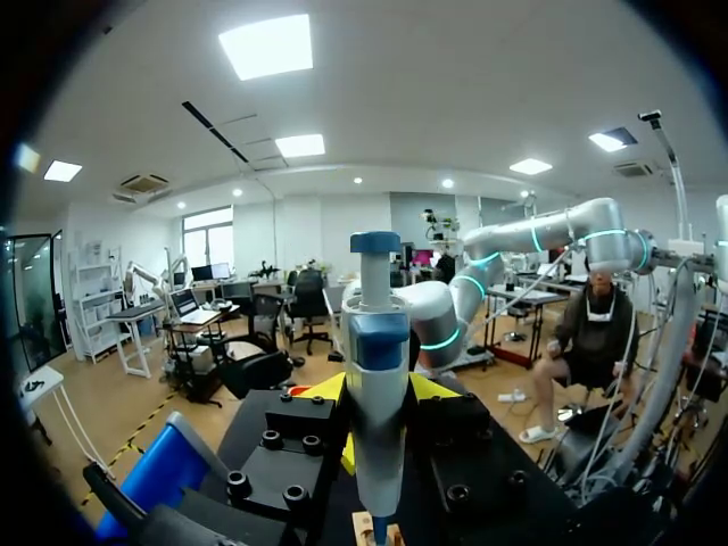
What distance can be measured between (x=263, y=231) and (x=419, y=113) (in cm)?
418.5

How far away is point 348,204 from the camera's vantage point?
517.4 centimetres

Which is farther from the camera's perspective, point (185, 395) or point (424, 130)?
point (424, 130)

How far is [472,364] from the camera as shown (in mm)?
2278

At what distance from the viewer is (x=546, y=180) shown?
12.555 ft

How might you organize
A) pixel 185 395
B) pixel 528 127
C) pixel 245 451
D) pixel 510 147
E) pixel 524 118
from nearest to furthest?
pixel 245 451, pixel 185 395, pixel 524 118, pixel 528 127, pixel 510 147

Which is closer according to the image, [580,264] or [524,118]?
[524,118]

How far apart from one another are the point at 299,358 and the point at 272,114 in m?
2.641

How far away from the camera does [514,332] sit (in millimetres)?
2984

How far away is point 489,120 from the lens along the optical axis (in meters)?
2.017

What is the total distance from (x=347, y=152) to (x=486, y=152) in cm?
209.7

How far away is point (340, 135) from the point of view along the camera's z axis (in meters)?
2.548

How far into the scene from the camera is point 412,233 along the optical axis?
18.127ft

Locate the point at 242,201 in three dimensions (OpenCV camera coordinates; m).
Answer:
(-3.014, -1.881, 4.652)

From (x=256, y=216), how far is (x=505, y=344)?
5.396m

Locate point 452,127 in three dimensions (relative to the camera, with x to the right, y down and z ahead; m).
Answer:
(0.911, -1.877, 2.345)

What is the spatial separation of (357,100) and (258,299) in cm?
197.4

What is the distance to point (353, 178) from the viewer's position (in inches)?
162.04

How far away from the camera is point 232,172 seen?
3.046 meters

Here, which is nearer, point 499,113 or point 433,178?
point 499,113

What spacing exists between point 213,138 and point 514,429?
3881 millimetres

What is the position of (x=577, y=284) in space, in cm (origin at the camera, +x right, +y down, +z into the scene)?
(259.6, 0.2, 231.9)

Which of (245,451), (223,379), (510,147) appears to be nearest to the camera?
(245,451)
